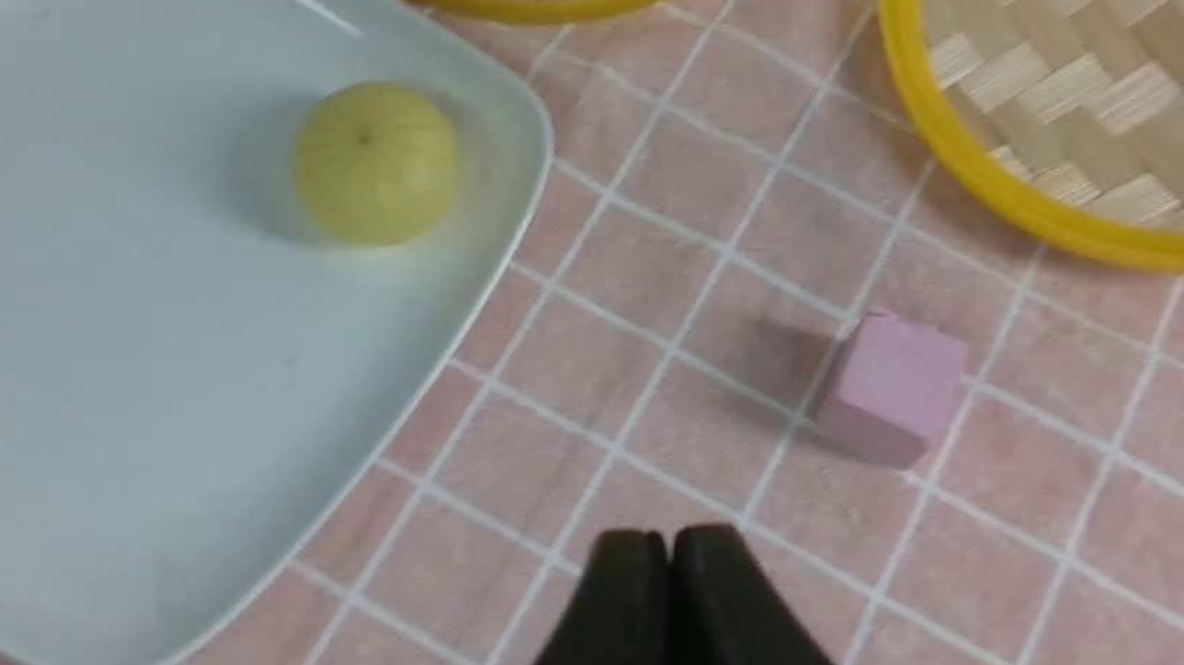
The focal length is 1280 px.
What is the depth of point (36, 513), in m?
0.398
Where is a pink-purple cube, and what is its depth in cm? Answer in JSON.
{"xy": [895, 387], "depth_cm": 40.3}
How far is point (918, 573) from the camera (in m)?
0.416
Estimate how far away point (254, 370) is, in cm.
42.0
